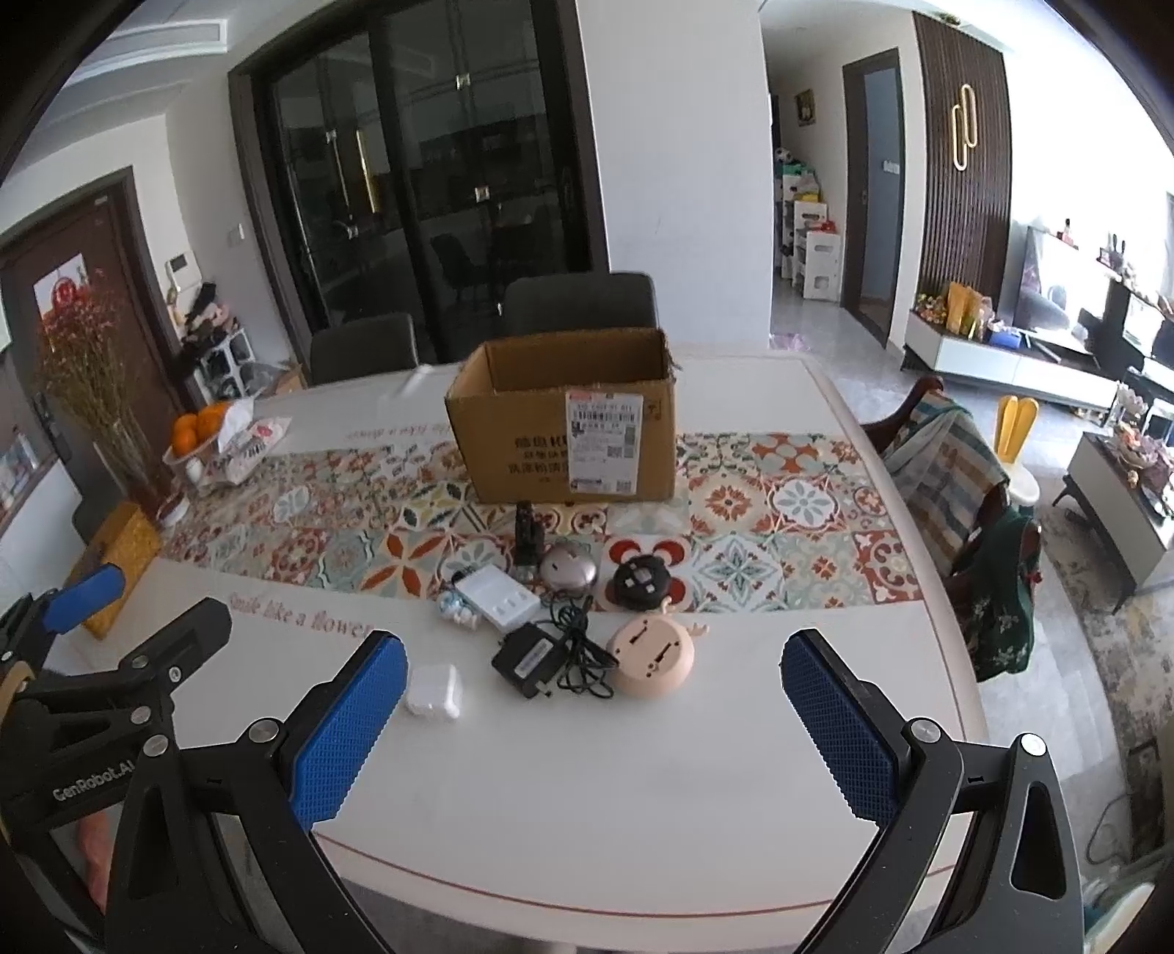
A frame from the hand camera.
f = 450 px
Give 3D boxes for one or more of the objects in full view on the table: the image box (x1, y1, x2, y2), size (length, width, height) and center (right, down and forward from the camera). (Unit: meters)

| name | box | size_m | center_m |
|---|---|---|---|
| pink round device | [607, 609, 708, 698] | [0.068, 0.066, 0.038] | [0.051, 0.146, 0.337] |
| black power adapter | [492, 623, 569, 699] | [0.053, 0.051, 0.034] | [-0.046, 0.152, 0.351] |
| silver computer mouse | [539, 542, 598, 594] | [0.049, 0.044, 0.031] | [-0.017, 0.093, 0.421] |

